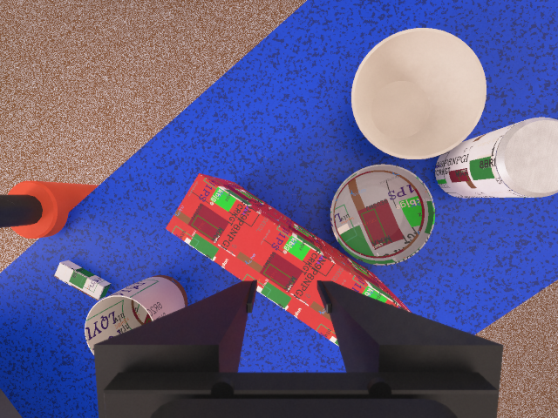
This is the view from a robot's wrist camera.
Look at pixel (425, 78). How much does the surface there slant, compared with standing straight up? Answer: 40 degrees
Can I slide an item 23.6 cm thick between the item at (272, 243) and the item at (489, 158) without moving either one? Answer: no
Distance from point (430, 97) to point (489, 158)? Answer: 13.7 cm
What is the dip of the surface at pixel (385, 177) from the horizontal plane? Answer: 38 degrees
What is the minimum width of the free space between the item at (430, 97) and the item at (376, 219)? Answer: 1.2 cm
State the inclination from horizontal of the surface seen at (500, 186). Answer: 90 degrees
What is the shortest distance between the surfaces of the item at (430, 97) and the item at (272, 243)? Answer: 13.4 cm
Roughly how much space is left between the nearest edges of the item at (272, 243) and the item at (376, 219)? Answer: 0.7 cm
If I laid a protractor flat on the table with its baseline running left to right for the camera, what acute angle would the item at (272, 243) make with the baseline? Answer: 33 degrees
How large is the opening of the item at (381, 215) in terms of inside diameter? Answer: 12.6 cm
